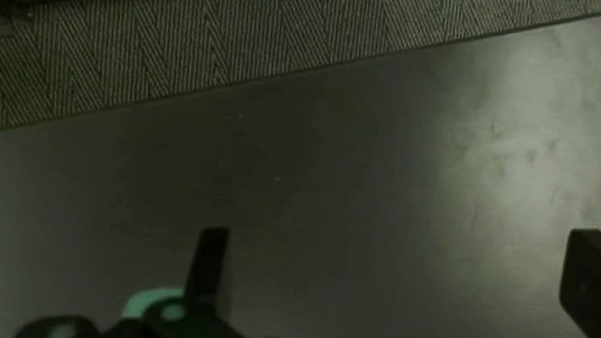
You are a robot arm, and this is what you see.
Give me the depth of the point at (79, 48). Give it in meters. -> 1.127m or so.
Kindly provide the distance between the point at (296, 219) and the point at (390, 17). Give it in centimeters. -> Estimated: 87.0cm.
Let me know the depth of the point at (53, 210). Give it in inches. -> 15.7in.
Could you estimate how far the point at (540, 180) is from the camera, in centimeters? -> I'd estimate 46.3cm.
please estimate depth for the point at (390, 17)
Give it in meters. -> Somewhere near 1.217m.
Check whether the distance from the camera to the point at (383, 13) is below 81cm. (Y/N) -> N
